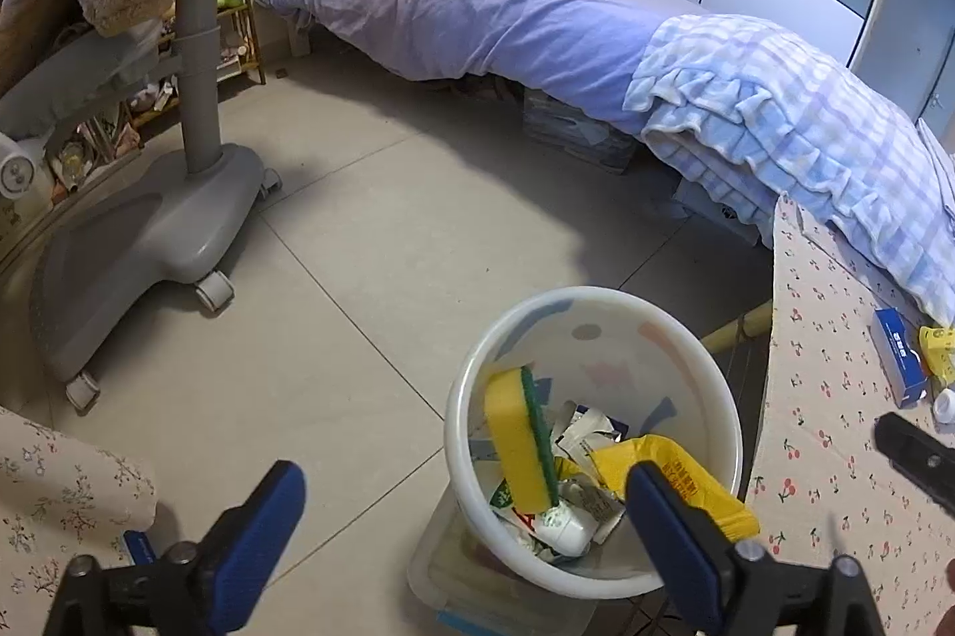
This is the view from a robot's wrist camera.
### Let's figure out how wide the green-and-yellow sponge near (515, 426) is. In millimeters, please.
32 mm, roughly.

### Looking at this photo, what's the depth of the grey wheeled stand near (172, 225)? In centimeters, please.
The camera is 53.7 cm from the grey wheeled stand near (172, 225).

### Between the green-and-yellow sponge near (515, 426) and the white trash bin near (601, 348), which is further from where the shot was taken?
The white trash bin is farther.

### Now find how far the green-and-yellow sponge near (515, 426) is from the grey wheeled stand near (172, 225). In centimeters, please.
65.9 cm or so.

